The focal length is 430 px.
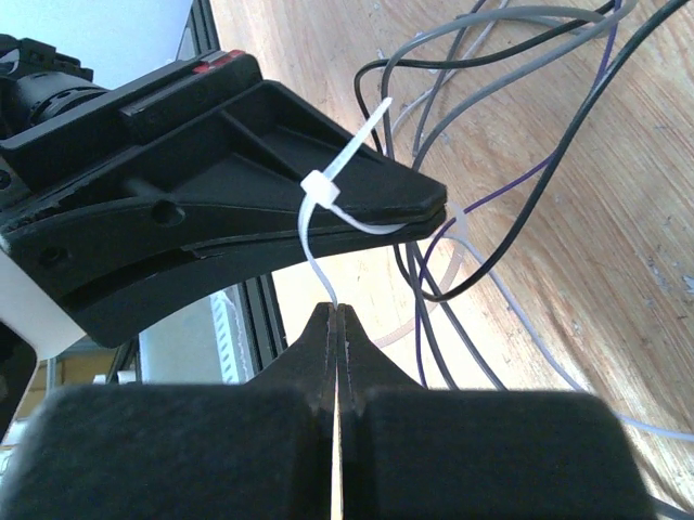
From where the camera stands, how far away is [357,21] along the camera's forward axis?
0.908 feet

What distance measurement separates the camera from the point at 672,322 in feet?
0.436

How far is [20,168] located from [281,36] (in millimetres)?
299

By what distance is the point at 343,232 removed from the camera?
0.131 meters

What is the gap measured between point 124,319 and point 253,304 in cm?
23.9

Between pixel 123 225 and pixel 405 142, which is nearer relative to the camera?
pixel 123 225

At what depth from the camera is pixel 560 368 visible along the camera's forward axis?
16.0 centimetres

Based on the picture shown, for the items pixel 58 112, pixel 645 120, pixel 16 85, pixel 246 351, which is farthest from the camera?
pixel 246 351

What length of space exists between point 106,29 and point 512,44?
627 mm

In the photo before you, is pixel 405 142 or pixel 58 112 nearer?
pixel 58 112

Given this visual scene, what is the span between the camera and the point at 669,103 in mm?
136

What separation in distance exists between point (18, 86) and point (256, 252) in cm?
15.3

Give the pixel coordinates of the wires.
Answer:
(506, 189)

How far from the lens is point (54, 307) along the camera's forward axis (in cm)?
14.1

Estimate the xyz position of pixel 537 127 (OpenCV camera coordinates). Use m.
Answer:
(0.077, -0.055, 0.172)

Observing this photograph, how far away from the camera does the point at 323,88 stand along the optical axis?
0.307m

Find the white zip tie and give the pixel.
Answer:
(321, 193)

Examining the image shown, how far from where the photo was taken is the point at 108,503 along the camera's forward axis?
0.093 ft

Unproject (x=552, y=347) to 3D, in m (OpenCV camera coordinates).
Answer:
(0.078, 0.033, 0.163)
